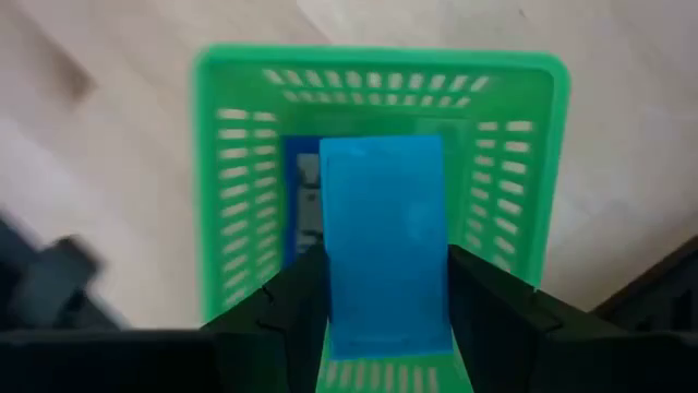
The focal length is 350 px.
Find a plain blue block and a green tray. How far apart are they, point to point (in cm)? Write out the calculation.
Plain blue block: at (382, 170), depth ≈ 8.9 cm
Green tray: at (483, 98), depth ≈ 12.7 cm
Offset across the image ≈ 5.0 cm
Depth offset = 12.7 - 8.9 = 3.8 cm
Distance = √(offset across the image² + depth offset²) = √(5.0² + 3.8²) = 6.3 cm
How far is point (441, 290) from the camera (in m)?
0.090
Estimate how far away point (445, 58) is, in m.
0.107
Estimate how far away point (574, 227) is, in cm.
17.0
